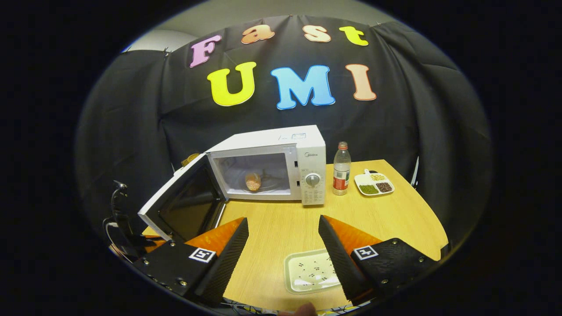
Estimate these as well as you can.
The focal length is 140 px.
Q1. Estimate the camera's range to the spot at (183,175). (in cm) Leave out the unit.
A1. 31.3

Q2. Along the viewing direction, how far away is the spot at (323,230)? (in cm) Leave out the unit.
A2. 12.1

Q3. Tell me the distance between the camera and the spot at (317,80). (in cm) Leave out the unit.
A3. 62.8

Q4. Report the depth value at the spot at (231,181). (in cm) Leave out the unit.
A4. 58.6

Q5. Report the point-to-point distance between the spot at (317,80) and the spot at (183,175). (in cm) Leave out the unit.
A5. 78.1

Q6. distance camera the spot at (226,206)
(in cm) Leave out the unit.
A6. 50.4

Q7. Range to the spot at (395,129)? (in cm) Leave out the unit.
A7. 62.3

